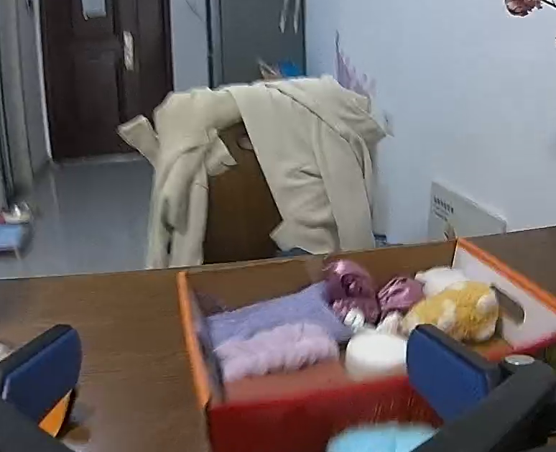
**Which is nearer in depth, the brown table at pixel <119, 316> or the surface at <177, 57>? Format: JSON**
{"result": "brown table at pixel <119, 316>"}

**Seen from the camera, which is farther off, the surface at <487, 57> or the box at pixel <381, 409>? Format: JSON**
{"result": "surface at <487, 57>"}

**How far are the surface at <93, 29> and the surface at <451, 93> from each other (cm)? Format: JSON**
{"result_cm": 375}

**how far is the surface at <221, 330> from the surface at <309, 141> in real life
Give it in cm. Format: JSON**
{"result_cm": 77}

